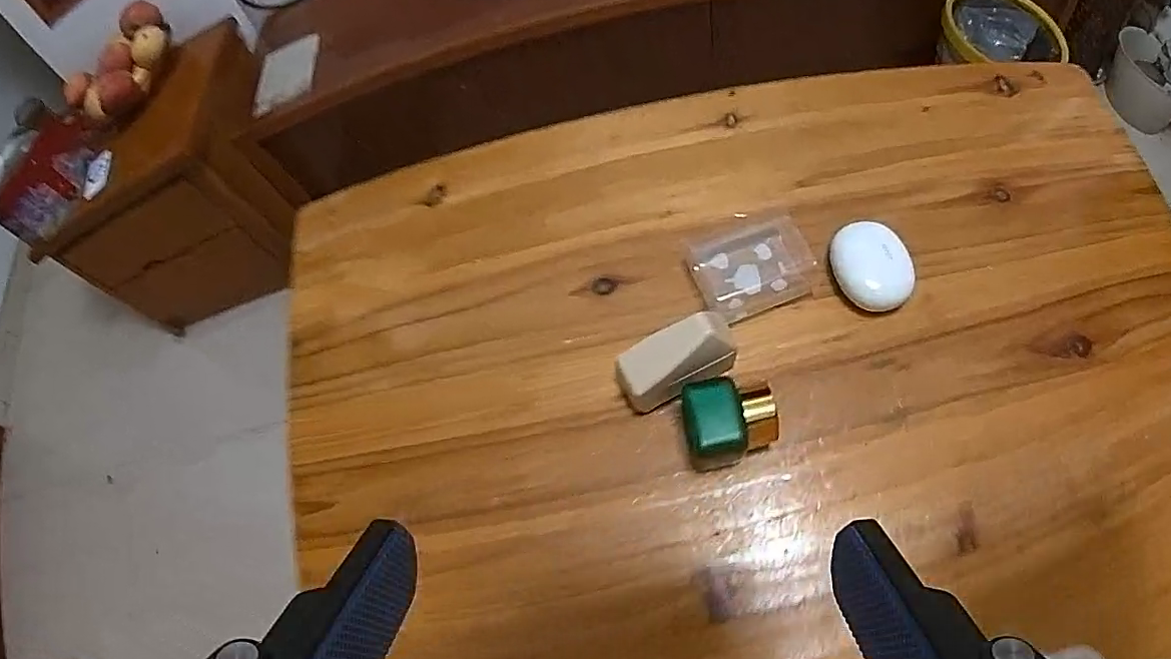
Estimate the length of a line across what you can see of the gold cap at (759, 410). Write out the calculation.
Real size ≈ 3.1 cm
Edges: (755, 383), (765, 447)
Apparent size = √((765 − 755)² + (447 − 383)²) = 65 px
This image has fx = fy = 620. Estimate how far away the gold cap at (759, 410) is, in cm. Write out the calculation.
Distance = focal length × real size ÷ apparent size = 620 × 3.1 ÷ 65 = 29.6 cm
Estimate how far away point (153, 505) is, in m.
1.06
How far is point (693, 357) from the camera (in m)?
0.29
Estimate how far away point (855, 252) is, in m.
0.31
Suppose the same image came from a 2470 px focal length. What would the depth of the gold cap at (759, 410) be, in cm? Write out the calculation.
Distance = focal length × real size ÷ apparent size = 2470 × 3.1 ÷ 65 = 117.8 cm
